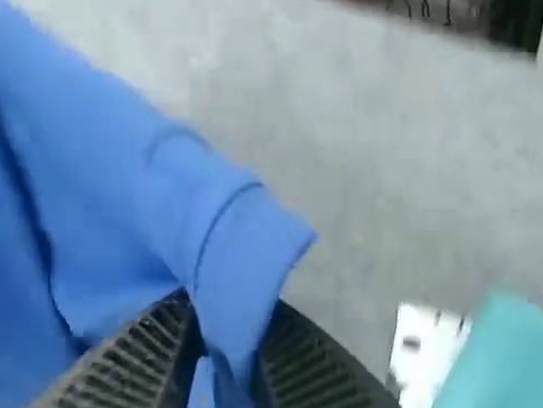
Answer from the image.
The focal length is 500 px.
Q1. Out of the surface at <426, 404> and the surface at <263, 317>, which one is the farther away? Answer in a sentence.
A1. Given the surface at <426, 404> and the surface at <263, 317>, the farther one from the lens is the surface at <426, 404>.

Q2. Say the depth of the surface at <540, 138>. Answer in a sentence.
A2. Along the camera's viewing axis, the surface at <540, 138> is 340 millimetres out.

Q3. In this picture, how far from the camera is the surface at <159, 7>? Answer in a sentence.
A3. The range from the camera to the surface at <159, 7> is 357 millimetres.

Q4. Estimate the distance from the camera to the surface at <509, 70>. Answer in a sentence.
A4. The surface at <509, 70> appears at a camera distance of 352 millimetres.

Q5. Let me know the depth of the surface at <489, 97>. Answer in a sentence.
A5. The camera is separated from the surface at <489, 97> by 346 millimetres.

